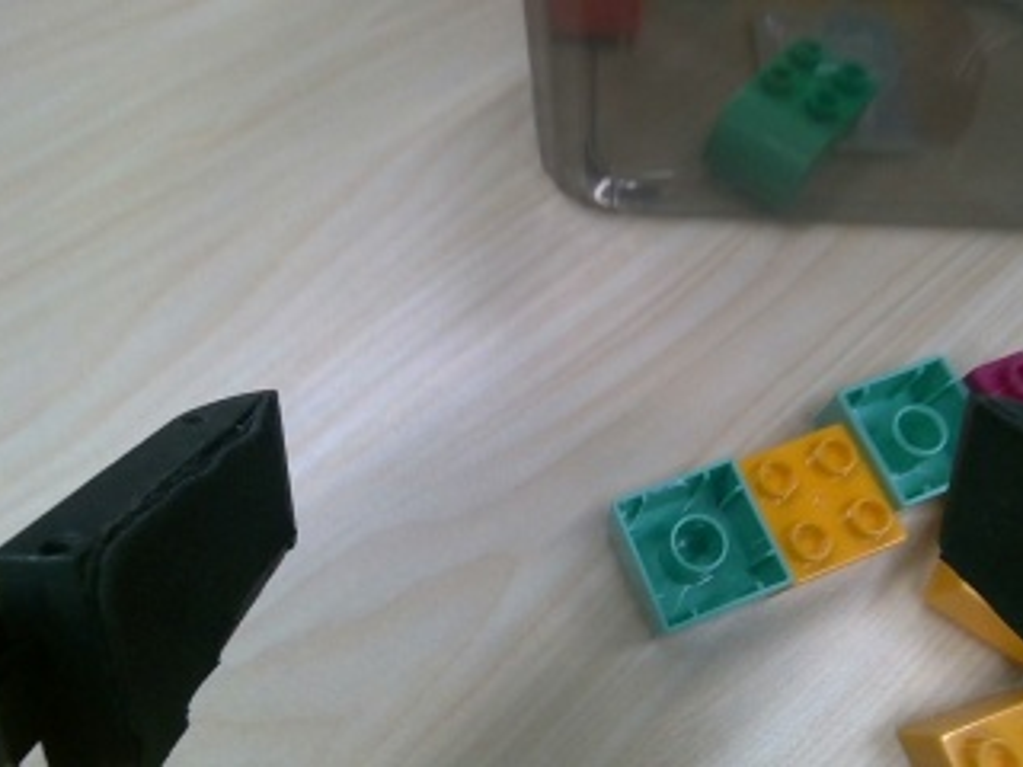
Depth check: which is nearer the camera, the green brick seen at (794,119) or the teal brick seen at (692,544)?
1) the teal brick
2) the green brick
1
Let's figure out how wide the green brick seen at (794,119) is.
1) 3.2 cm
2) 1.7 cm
1
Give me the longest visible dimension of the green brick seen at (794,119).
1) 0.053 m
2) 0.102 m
1
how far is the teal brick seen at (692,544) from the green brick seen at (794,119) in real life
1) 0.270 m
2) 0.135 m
2
